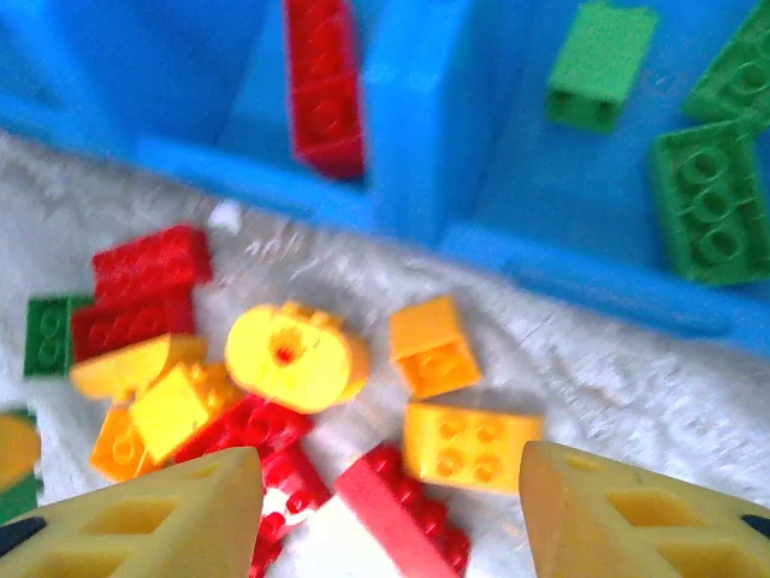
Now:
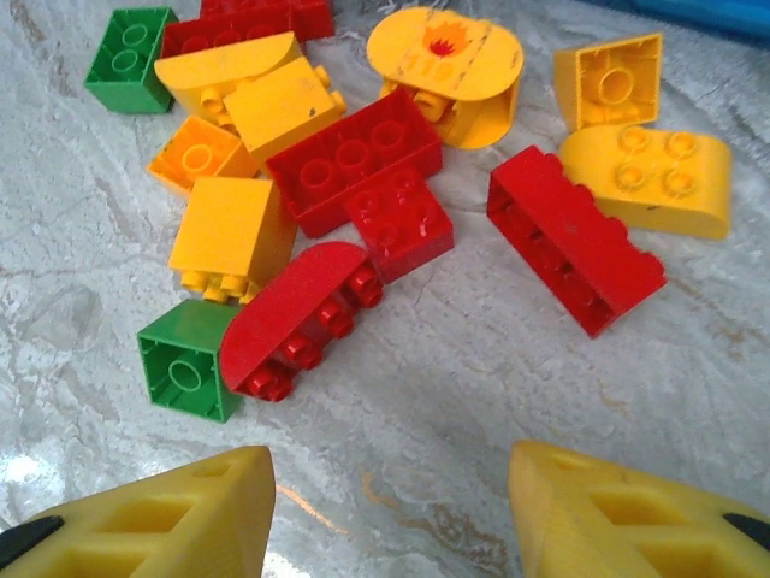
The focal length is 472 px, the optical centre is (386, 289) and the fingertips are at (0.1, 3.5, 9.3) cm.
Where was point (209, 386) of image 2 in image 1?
out of view
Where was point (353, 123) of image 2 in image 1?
[228, 420]
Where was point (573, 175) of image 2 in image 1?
[406, 460]
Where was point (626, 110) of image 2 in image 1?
[449, 379]
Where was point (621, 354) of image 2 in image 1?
out of view
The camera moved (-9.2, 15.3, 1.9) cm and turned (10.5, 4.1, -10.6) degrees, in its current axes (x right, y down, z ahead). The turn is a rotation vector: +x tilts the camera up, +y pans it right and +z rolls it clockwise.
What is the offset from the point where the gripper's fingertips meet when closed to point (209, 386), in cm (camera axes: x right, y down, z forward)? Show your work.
Same point in image 1: out of view, so can't triangulate
Depth by eye ≈ 17.3 cm
Right of the camera = (x - centre x) * depth / focal length = (209 - 386) * 17.3 / 472 = -6.5 cm
Down from the camera = (y - centre y) * depth / focal length = (386 - 289) * 17.3 / 472 = 3.6 cm
Offset = (right, down, depth) - fingertips = (-6.5, 3.6, 17.3) - (0.1, 3.5, 9.3) = (-6.6, 0.1, 8.0) cm
Is that point where the fingertips would close? no
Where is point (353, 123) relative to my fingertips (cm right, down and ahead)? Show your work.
Same point in image 1: (228, 420)
Lens distortion: small
Corrected for the turn = (228, 420) rotated by (-10.5, -4.1, 10.6) degrees = (145, 486)
Shift in y = 486 - 123 = 363 px
Pixels from centre = 486 - 289 = 197 px
Depth = (focal length * move down - pixels from centre * move ahead) / shift = (472 * 15.3 - 197 * 1.9) / 363 = (7221.6 - 374.3) / 363 = 6847.3 / 363 = 18.9 cm
Right of the camera = (x - centre x) * depth / focal length = (353 - 386) * 18.9 / 472 = -1.3 cm
Down from the camera = (y - centre y) * depth / focal length = (123 - 289) * 18.9 / 472 = -6.6 cm
Offset = (right, down, depth) - fingertips = (-1.3, -6.6, 18.9) - (0.1, 3.5, 9.3) = (-1.4, -10.1, 9.6) cm
Is that point where the fingertips would close? no
